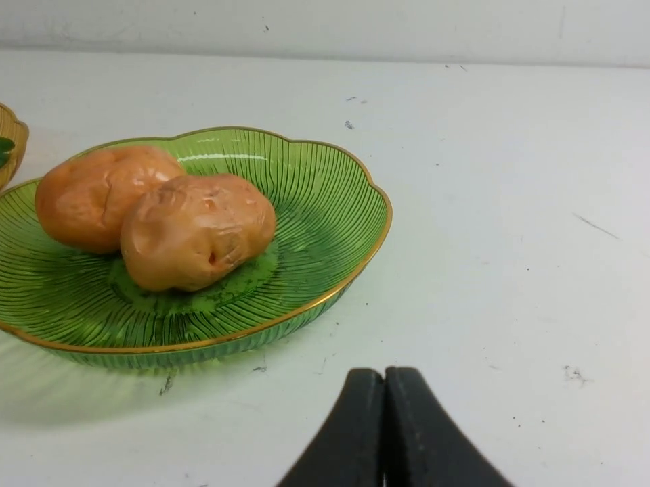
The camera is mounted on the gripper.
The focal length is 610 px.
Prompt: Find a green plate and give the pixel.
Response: (x=323, y=203)

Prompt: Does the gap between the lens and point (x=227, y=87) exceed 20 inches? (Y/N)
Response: Y

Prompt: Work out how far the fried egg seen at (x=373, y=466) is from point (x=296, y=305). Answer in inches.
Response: This image doesn't seem to have a fried egg in it.

